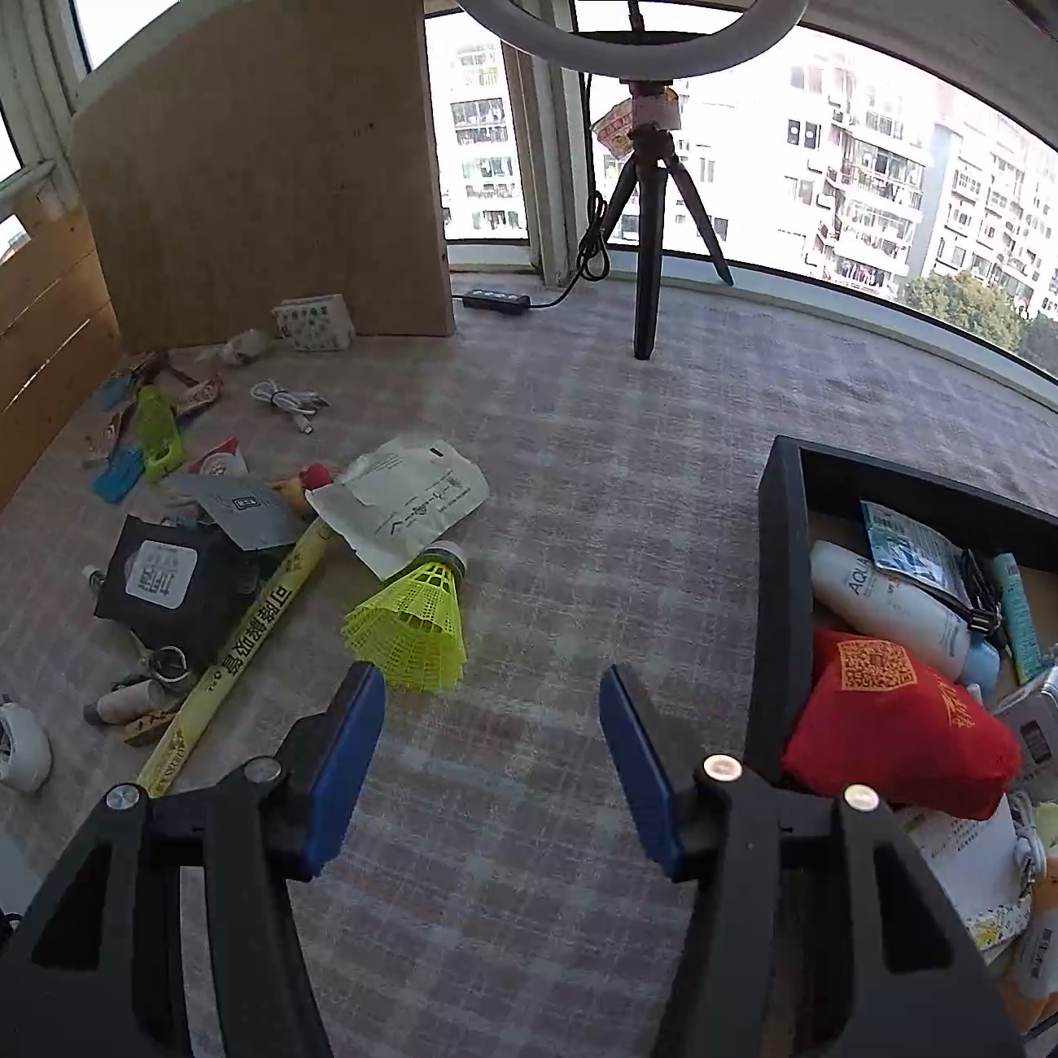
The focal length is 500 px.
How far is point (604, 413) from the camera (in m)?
0.336
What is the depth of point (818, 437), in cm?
30.1
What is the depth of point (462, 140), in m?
0.392
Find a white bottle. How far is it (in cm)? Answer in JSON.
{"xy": [885, 608], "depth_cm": 19.5}
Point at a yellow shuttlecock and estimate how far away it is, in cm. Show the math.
Location: (405, 630)
Endpoints: (391, 581), (462, 669)
Size in the image = √((462 − 391)² + (669 − 581)²) = 113 px
Real size ≈ 5.2 cm
Distance = focal length × real size ÷ size in the image = 500 × 5.2 ÷ 113 = 23.0 cm
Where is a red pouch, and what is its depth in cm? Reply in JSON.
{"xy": [889, 725], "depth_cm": 13.2}
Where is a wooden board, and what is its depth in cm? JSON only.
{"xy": [260, 163], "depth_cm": 33.4}
